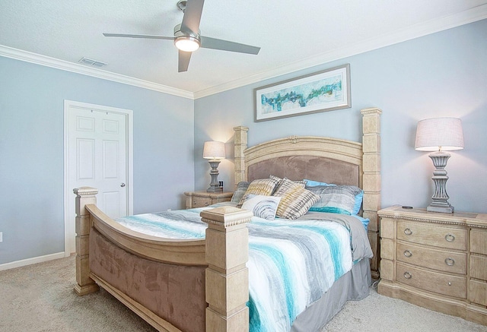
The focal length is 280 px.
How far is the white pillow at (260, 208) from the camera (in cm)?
262.3
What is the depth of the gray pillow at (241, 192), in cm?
360.2
